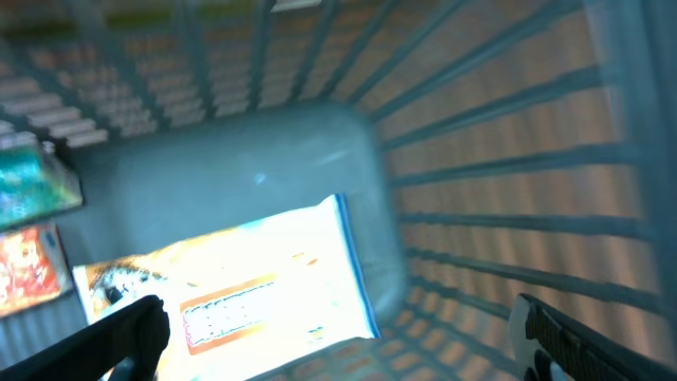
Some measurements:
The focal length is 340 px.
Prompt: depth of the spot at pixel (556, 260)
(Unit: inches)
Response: approximately 7 inches

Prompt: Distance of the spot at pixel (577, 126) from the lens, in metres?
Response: approximately 0.16 metres

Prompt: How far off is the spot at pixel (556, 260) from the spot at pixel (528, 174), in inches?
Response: approximately 2 inches

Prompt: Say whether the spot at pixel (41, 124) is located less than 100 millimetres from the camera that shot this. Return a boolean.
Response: false

